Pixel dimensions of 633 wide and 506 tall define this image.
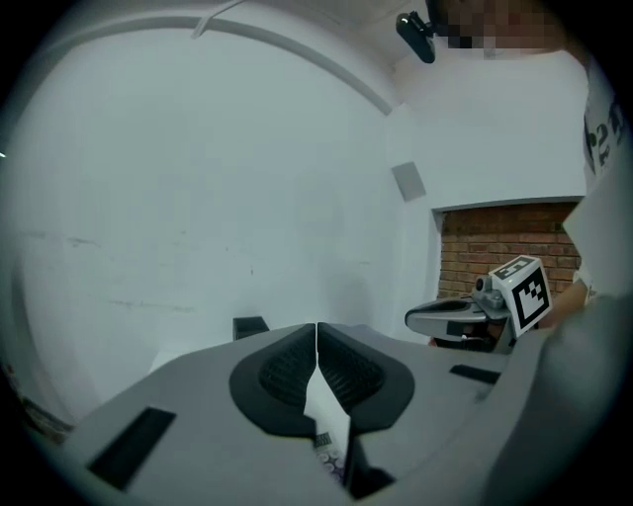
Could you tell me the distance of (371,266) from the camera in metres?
0.692

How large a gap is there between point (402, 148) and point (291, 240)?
895 mm

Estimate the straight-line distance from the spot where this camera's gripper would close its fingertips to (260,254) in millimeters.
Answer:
370

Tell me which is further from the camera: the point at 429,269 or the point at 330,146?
the point at 429,269

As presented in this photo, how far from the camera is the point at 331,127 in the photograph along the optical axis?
0.555 meters

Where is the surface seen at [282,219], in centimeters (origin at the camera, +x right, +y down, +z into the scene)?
(-10.9, -10.3, 46.3)

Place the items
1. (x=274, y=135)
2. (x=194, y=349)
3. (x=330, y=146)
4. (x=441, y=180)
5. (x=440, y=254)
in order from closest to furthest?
1. (x=194, y=349)
2. (x=274, y=135)
3. (x=330, y=146)
4. (x=441, y=180)
5. (x=440, y=254)

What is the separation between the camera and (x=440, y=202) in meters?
0.687

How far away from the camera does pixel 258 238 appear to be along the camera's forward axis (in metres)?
0.427

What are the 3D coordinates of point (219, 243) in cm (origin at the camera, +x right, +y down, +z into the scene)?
(-26.9, -2.3, 36.9)

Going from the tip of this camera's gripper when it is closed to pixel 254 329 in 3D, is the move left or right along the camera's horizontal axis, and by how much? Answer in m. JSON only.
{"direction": "left", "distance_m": 0.171}

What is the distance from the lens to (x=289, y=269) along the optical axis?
0.481 m

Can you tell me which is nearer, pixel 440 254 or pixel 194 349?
pixel 194 349

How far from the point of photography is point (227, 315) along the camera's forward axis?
15.01 inches

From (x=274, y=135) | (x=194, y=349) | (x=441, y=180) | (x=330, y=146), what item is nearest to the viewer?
(x=194, y=349)

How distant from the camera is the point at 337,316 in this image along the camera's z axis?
592 mm

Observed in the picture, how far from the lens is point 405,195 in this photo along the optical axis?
0.836m

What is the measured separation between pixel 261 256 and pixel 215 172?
285 millimetres

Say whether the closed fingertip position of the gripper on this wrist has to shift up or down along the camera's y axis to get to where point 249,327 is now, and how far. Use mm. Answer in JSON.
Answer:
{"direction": "down", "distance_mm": 151}

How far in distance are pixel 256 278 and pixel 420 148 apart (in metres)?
1.165

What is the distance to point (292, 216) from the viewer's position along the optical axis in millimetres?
480

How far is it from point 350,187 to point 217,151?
0.517 meters

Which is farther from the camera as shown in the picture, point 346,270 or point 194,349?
point 346,270

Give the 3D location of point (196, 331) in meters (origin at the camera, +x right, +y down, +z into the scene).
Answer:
(-0.346, 0.230, 0.330)

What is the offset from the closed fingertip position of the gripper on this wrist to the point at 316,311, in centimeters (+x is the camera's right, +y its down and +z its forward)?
(-1.1, 17.2, 42.7)

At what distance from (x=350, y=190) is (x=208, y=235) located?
560mm

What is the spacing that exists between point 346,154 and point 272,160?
356mm
